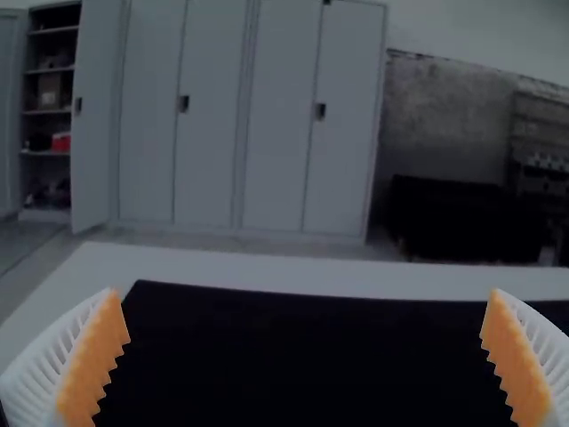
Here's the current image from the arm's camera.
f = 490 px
Estimate the real-world distance between the spot at [378, 34] and the spot at [108, 98]. Give it in metres. Roughly 2.06m in a straight line.
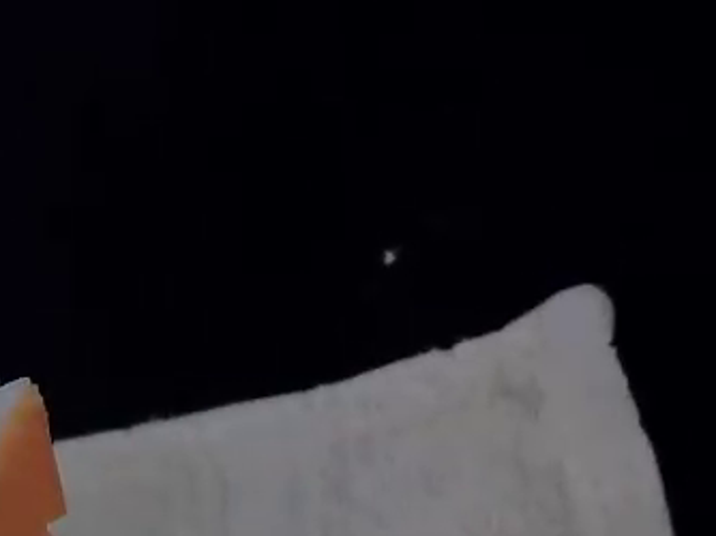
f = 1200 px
Estimate the real-world distance between the spot at [590, 513] and the spot at [646, 524]. Give it in metres. Roughly 0.01m in a straight line.
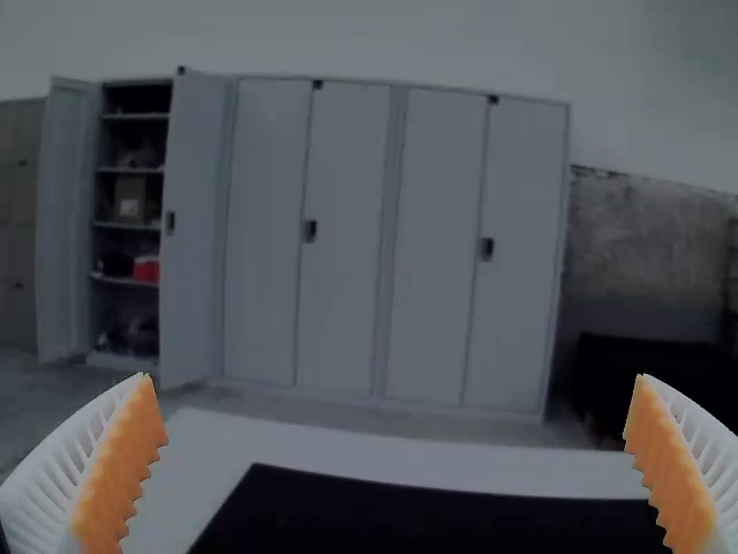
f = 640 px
Estimate the real-world distance between the spot at [128, 74] and the spot at [427, 335]. Give it in metres. Roughly 2.83m in a straight line.
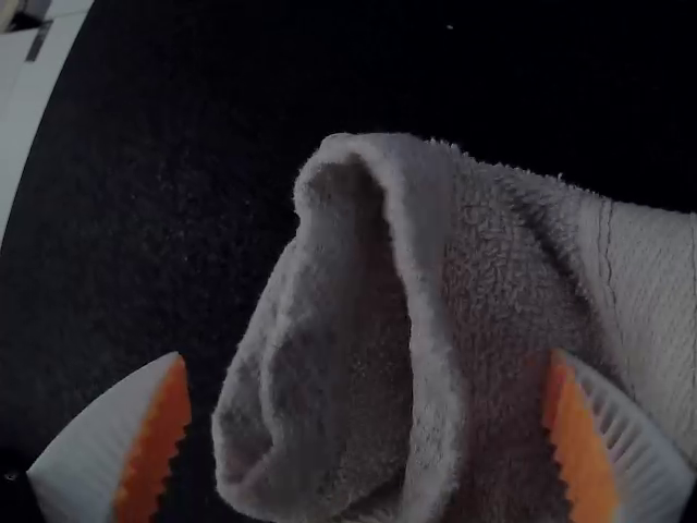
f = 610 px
Estimate the real-world distance between the spot at [159, 94] and the spot at [343, 227]. Give it in metres. Roughly 0.17m in a straight line.
